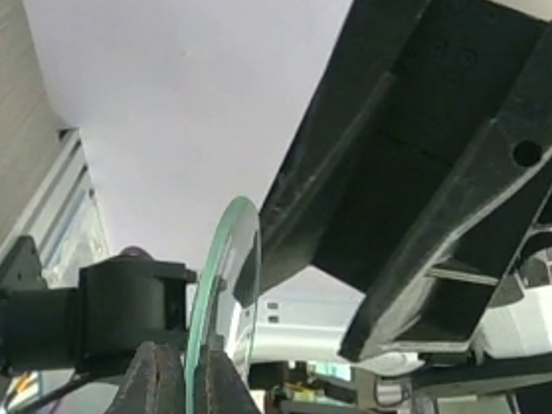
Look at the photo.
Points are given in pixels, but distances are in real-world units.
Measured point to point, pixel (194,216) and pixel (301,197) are 68.9 centimeters apart.
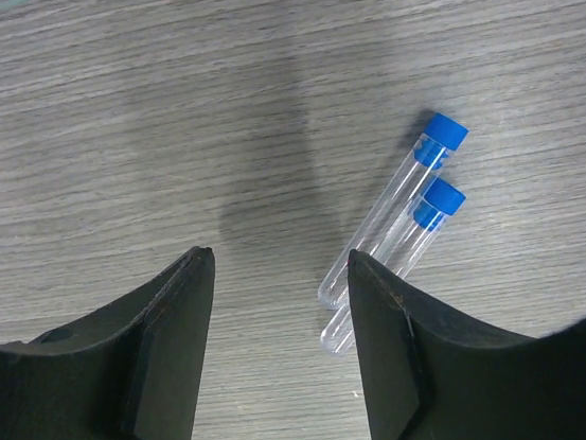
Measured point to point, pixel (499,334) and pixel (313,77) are 10.1 centimeters apart.
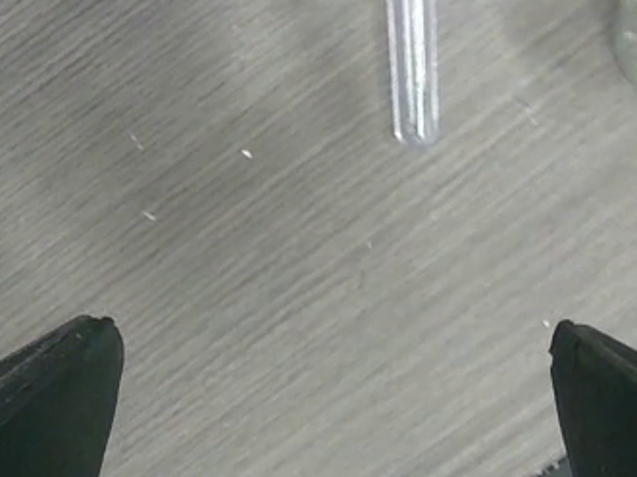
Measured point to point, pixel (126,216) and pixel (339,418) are 10.3 centimeters apart.
